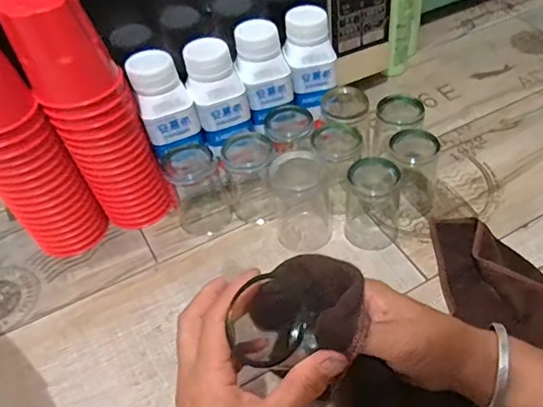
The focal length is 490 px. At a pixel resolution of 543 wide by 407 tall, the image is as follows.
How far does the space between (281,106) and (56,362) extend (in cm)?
30.0

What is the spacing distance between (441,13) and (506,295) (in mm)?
526

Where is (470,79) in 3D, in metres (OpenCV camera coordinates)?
(0.251, -0.157, 0.613)

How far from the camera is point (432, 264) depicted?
0.437 m

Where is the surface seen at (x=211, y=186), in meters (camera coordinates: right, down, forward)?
(-0.057, -0.016, 0.518)

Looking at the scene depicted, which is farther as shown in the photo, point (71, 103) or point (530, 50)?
point (530, 50)

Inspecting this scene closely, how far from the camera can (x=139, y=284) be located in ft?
1.516

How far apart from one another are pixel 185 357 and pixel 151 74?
0.257m

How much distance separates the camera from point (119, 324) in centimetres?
43.6

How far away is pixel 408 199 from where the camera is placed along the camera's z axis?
499 mm

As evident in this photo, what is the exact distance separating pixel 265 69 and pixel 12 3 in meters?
0.196

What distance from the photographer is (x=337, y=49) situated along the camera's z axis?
21.80 inches

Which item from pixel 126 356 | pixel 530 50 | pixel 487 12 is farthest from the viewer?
pixel 487 12

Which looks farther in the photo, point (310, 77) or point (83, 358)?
point (310, 77)

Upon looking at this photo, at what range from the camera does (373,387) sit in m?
0.320

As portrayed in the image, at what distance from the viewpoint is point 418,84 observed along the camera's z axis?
61.5 centimetres

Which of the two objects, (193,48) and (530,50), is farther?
(530,50)

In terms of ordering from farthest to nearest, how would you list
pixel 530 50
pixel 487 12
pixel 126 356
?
pixel 487 12, pixel 530 50, pixel 126 356

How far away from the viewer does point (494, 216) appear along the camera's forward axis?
1.520 ft

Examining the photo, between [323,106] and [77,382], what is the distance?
33.0cm

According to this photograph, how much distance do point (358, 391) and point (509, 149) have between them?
0.348 metres

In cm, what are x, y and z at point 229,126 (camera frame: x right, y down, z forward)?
(-3.7, -7.2, 49.5)

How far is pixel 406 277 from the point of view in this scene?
17.01 inches
